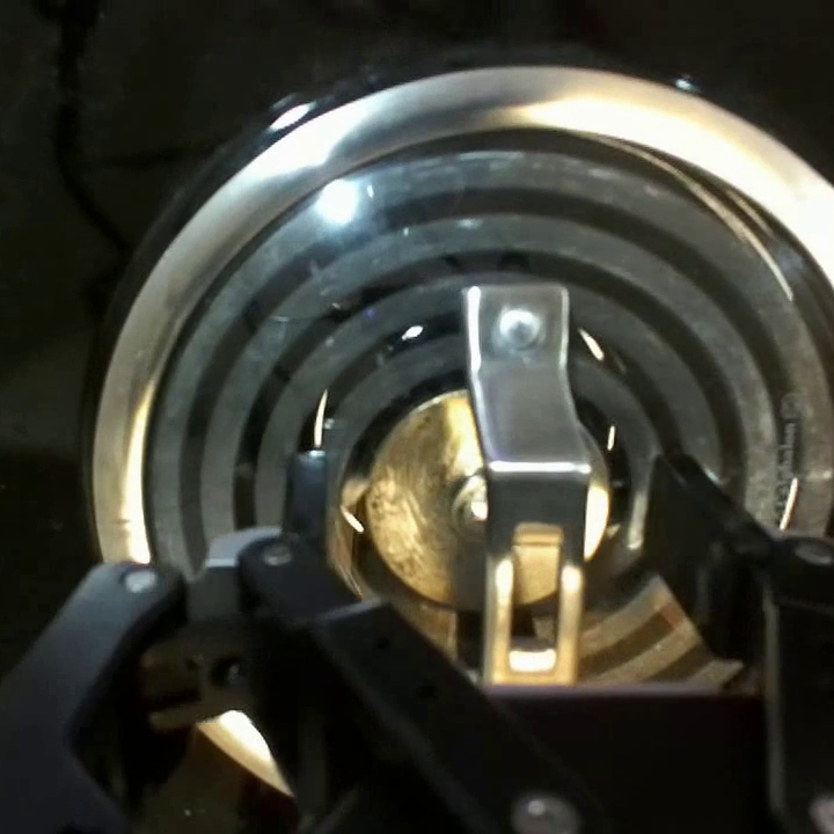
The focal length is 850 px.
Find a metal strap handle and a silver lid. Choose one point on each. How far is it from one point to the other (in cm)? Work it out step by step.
Metal strap handle: pixel (525, 430), depth ≈ 15.2 cm
Silver lid: pixel (507, 100), depth ≈ 16.0 cm
Gap across the image ≈ 6.2 cm
Depth gap = 16.0 - 15.2 = 0.8 cm
Distance = √(gap across the image² + depth gap²) = √(6.2² + 0.8²) = 6.3 cm
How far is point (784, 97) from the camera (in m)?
0.18
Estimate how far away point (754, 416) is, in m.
0.18
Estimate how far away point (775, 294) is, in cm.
17.0
